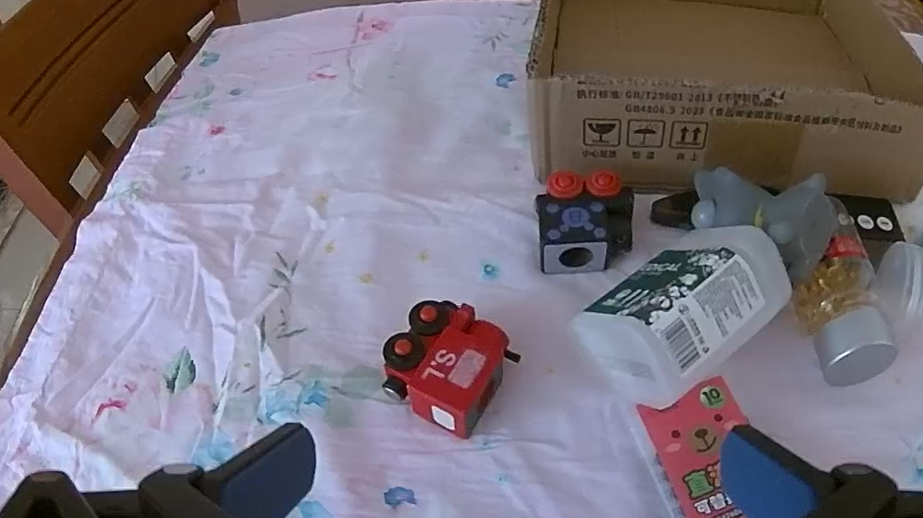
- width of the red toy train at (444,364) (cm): 5
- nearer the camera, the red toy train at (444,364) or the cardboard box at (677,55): red toy train
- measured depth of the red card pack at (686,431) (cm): 25
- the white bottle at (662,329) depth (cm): 23
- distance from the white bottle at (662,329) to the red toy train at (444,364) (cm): 9
